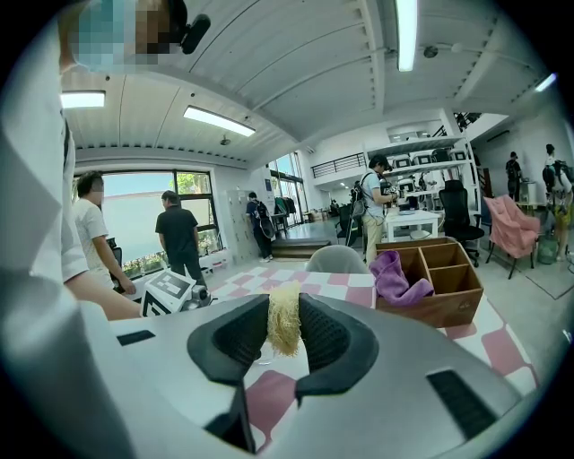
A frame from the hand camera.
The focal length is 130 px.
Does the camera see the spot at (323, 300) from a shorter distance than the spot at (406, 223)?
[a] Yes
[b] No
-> a
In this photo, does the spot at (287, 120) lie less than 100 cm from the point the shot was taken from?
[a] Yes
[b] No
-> b
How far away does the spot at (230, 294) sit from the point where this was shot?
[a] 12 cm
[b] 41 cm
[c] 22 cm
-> b
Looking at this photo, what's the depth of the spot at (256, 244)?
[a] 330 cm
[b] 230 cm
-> a
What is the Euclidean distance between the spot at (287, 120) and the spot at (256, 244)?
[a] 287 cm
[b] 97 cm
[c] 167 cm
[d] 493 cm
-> a
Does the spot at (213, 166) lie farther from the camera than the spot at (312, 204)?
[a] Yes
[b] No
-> b
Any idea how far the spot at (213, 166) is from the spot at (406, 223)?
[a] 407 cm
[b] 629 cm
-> a
